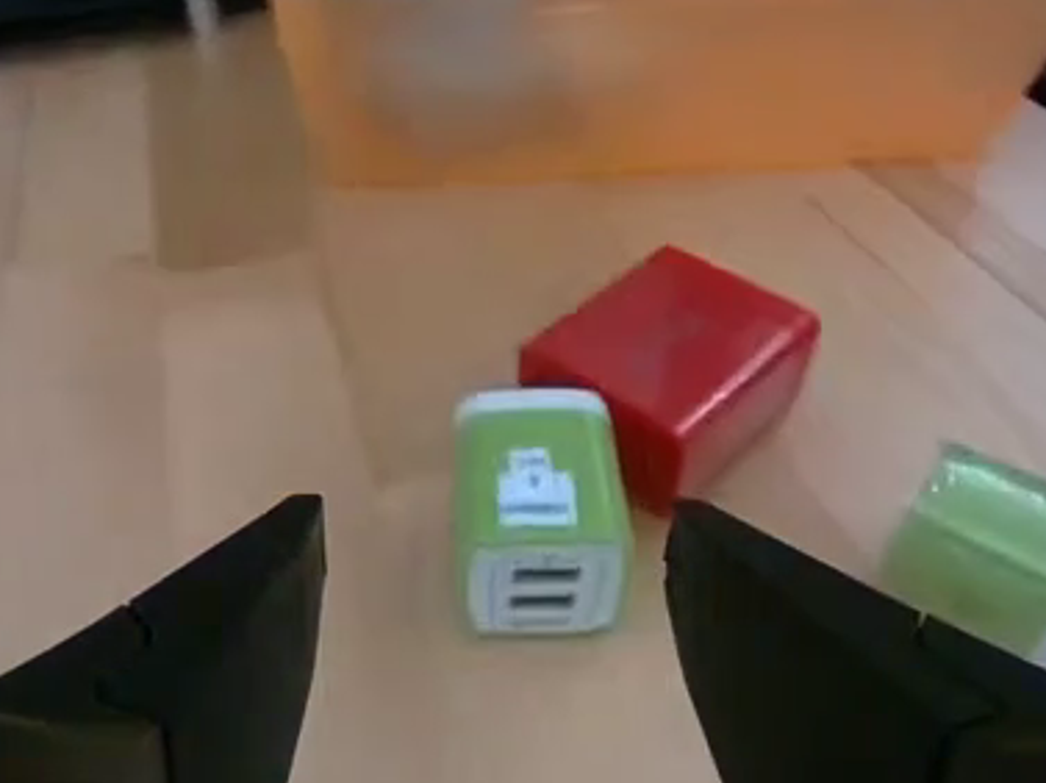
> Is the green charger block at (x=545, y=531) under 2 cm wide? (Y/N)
N
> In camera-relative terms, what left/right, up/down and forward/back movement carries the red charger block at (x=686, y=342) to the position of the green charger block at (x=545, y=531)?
3.7 cm left, 3.6 cm down and 3.8 cm back
